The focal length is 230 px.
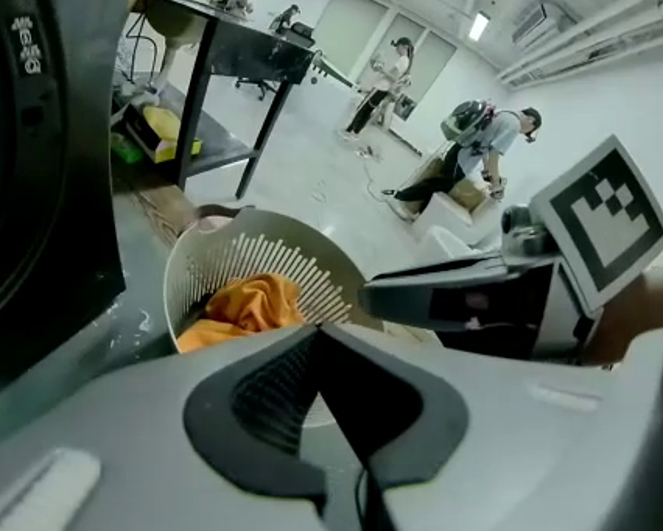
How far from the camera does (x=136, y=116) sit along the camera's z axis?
552 mm

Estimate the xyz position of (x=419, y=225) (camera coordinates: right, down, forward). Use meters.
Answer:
(0.839, -0.364, 2.142)

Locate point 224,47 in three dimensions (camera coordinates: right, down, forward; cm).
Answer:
(-26.9, -53.2, 39.0)

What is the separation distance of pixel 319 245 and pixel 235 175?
1169 mm

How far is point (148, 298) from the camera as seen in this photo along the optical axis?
0.48 meters

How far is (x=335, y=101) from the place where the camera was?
2.58 m

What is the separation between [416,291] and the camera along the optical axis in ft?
0.46

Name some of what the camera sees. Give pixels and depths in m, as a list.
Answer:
- basket (235,256): 0.468 m

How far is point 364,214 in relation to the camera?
1935 mm

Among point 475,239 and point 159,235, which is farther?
point 475,239

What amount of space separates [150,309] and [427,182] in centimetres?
230.2

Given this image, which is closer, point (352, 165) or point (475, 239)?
point (475, 239)

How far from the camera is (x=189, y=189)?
1065 millimetres

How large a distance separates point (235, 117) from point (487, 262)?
2.42 metres

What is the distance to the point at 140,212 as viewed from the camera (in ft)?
1.86

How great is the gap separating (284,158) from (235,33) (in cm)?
146.4

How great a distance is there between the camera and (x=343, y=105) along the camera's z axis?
8.497 feet

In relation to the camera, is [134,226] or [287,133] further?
[287,133]
